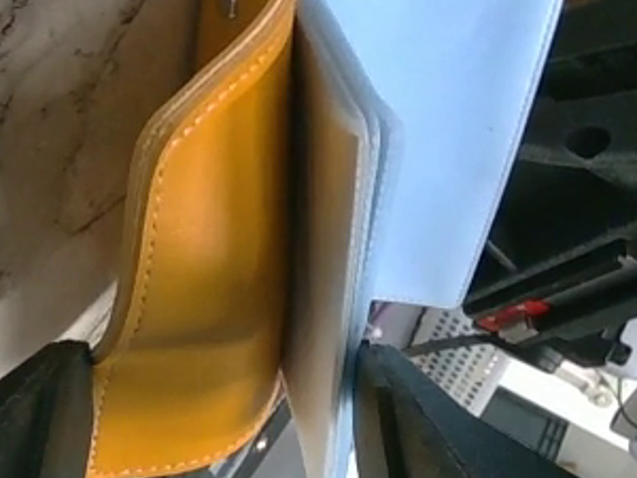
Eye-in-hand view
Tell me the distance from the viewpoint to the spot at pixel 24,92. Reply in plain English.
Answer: The depth is 133 millimeters.
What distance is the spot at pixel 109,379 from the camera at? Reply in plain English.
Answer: Estimated at 136 millimeters.
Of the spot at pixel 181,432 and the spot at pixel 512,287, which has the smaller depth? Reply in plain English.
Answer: The spot at pixel 181,432 sits closer.
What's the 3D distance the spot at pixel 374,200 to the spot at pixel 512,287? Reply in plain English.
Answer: Approximately 114 millimeters.
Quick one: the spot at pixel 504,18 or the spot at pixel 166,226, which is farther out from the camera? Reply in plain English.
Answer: That would be the spot at pixel 504,18.
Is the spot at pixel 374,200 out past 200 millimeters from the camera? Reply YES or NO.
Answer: NO
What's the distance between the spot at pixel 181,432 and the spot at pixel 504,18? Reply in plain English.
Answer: It's about 100 millimeters.
